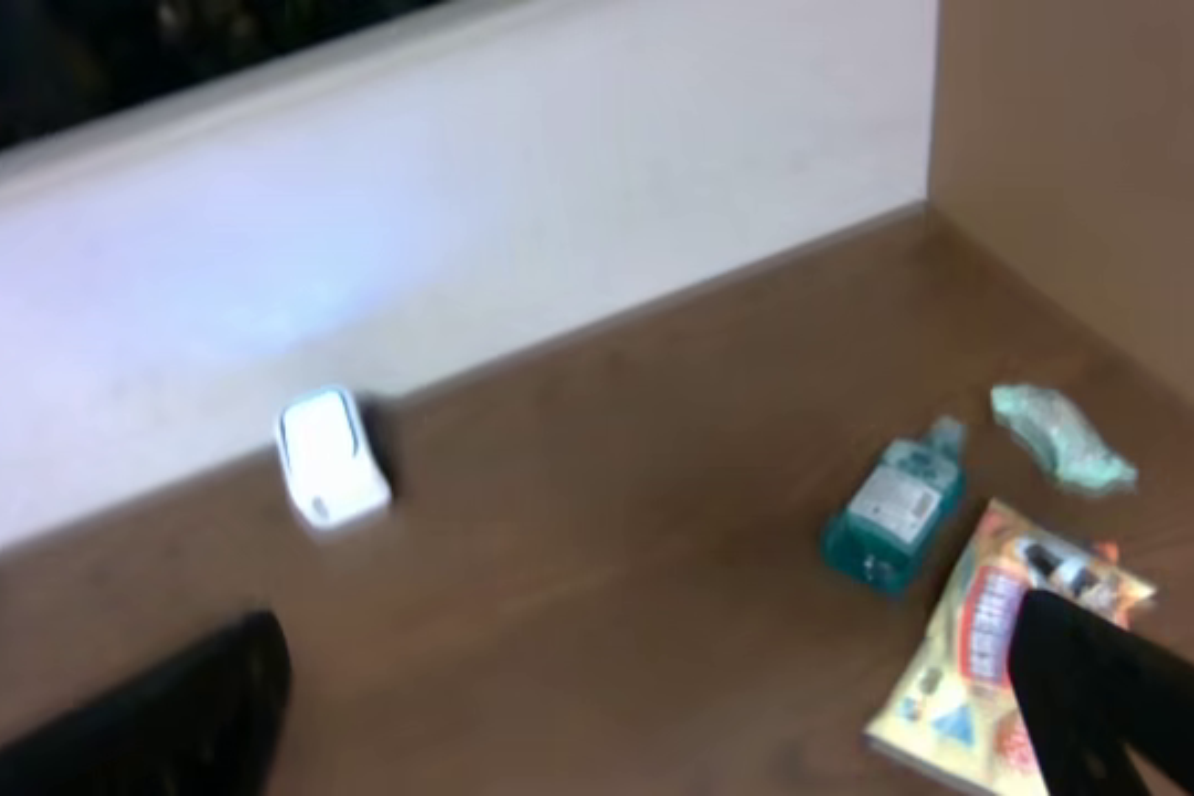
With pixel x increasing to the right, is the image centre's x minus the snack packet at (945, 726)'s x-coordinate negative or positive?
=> negative
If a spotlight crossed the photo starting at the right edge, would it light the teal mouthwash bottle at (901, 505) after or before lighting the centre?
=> before
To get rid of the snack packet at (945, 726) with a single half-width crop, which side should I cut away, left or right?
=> right
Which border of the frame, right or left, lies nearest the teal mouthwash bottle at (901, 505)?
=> right
